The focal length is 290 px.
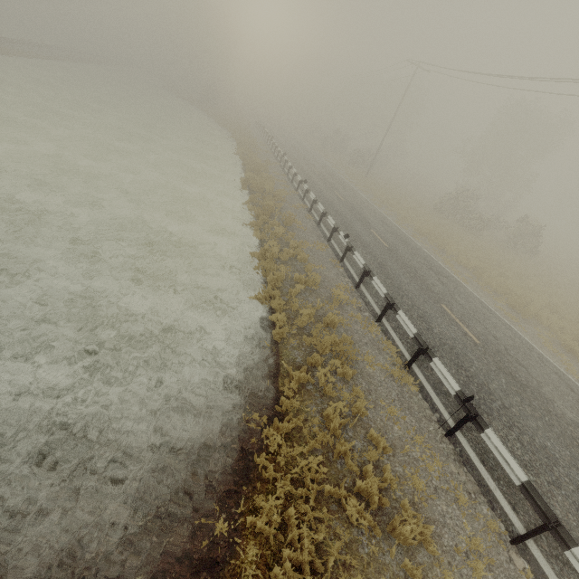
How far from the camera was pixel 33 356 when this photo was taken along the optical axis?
19.7 ft

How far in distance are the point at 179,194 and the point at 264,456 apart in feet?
47.5

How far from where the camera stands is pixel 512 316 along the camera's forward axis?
14.1m

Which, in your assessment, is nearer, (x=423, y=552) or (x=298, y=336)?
(x=423, y=552)

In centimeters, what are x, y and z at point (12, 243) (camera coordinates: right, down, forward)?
(-827, -136, 863)

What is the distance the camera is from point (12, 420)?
195 inches

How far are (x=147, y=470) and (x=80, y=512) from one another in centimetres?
95

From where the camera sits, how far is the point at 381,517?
511cm

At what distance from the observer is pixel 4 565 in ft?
11.9

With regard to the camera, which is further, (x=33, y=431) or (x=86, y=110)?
(x=86, y=110)

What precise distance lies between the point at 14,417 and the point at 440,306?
13.2 meters

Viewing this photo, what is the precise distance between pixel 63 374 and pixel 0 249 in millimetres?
5258

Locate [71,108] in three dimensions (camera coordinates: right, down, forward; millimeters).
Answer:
(-18160, -15077, 24062)

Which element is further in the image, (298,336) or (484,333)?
(484,333)

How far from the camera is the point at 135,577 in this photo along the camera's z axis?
385 cm

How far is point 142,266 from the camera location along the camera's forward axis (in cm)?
966

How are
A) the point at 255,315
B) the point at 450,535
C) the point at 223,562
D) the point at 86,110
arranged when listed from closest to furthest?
the point at 223,562 → the point at 450,535 → the point at 255,315 → the point at 86,110

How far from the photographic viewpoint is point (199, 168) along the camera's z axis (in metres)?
20.6

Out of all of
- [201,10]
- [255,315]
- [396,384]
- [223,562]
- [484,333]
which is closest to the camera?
[223,562]

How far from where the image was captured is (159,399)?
6.01 metres

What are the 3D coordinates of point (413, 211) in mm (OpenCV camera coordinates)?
(11205, -7049, 26078)

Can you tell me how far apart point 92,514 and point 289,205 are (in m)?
16.4
